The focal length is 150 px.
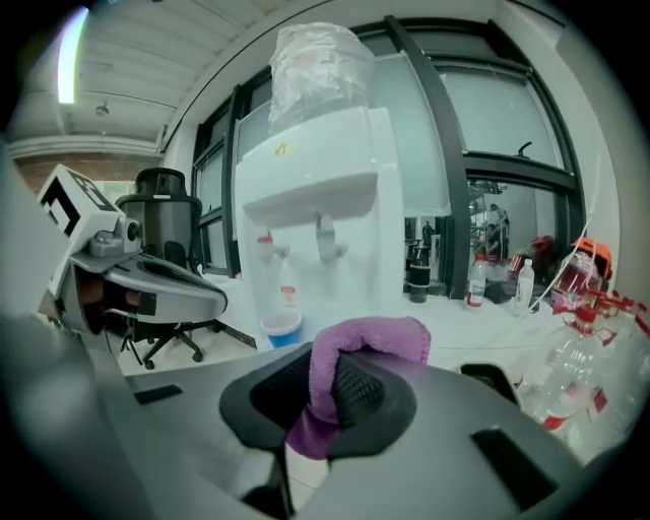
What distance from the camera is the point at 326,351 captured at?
0.08m

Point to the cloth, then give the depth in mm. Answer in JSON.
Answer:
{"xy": [324, 371], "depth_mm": 78}

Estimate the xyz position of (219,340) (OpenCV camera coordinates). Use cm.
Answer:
(-80.3, 57.3, 97.0)

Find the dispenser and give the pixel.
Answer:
[319,213]

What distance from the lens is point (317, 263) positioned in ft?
0.82

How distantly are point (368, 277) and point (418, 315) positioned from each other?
0.50m

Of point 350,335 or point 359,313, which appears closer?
point 350,335

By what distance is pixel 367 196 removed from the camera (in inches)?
7.57

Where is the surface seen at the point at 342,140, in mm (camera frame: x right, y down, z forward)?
(23, -160, 163)

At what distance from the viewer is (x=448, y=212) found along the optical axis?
59.8cm

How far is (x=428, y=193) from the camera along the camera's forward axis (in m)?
0.65

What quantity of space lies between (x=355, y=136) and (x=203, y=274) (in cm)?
216.4

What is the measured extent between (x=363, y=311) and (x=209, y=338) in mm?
1331

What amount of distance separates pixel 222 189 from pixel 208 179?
1.978 feet

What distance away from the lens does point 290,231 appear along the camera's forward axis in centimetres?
26.1

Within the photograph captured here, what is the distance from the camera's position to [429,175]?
622 mm

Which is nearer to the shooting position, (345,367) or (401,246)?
(345,367)

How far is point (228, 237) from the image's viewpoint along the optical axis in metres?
1.26

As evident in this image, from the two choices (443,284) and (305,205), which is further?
(443,284)
